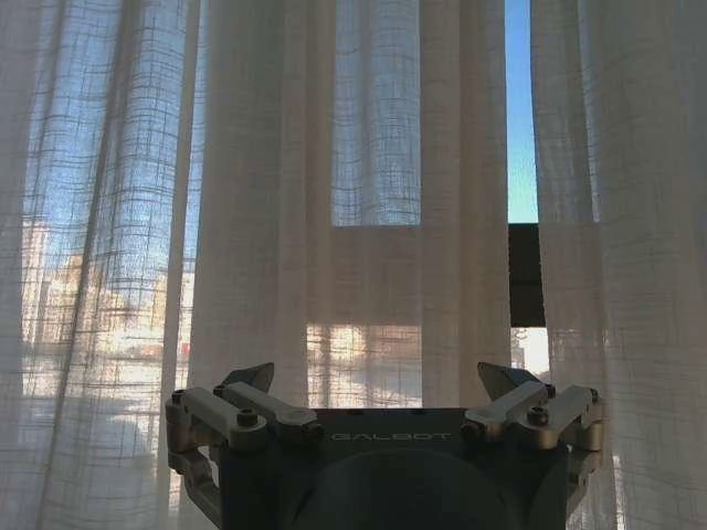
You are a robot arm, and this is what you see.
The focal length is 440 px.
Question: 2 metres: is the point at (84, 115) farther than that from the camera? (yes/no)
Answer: Yes

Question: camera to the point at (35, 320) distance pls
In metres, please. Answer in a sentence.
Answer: Along the camera's viewing axis, the point at (35, 320) is 5.339 metres out.

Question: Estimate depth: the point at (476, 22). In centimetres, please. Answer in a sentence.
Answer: The distance between the lens and the point at (476, 22) is 582.0 centimetres.

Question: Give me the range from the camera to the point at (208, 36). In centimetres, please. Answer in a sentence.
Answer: The distance between the lens and the point at (208, 36) is 605.7 centimetres.

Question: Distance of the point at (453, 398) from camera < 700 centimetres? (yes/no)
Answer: Yes

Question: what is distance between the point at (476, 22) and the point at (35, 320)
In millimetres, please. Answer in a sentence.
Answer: The point at (476, 22) and the point at (35, 320) are 6868 millimetres apart.

